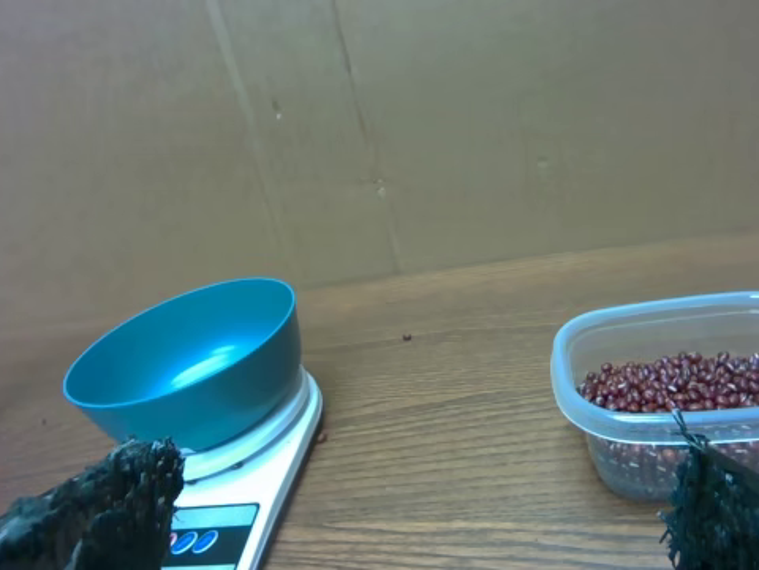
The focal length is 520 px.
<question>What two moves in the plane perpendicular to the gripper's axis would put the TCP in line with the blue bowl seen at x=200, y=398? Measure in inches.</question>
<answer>5.7 inches to the left / 5.0 inches down</answer>
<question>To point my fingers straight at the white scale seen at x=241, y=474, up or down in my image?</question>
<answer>down</answer>
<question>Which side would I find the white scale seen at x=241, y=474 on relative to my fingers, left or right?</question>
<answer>left</answer>
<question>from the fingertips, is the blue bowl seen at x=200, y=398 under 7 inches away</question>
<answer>no</answer>
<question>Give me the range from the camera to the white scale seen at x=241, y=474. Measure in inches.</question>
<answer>13.7 inches</answer>
